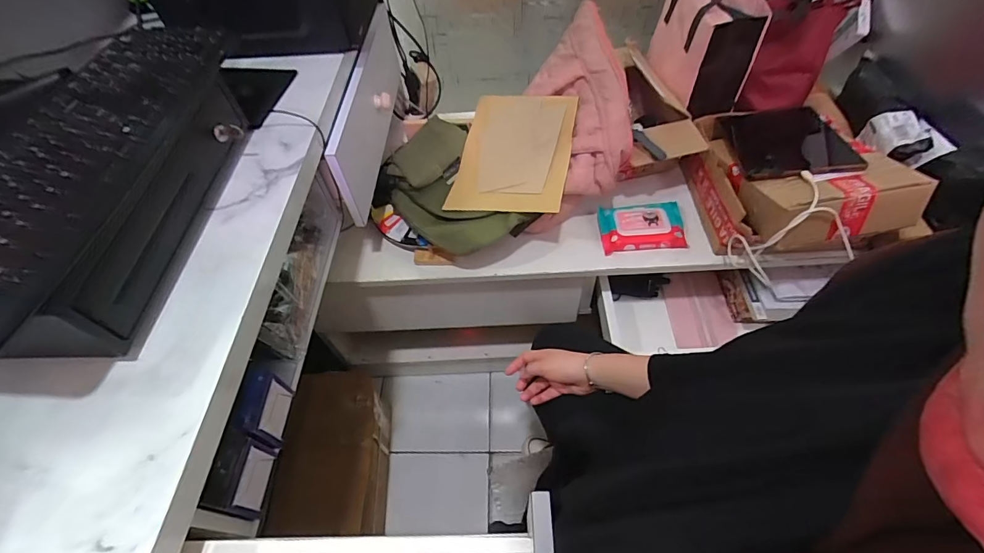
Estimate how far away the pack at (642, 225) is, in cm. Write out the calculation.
Edge pixels: (599, 232), (684, 224)
Physical size: about 15.4 cm
Size in the image = sqrt((684 - 599)^2 + (232 - 224)^2) = 85 px
Focal length: about 440 px
Depth = focal length * physical size / size in the image = 440 * 15.4 / 85 = 79.7 cm
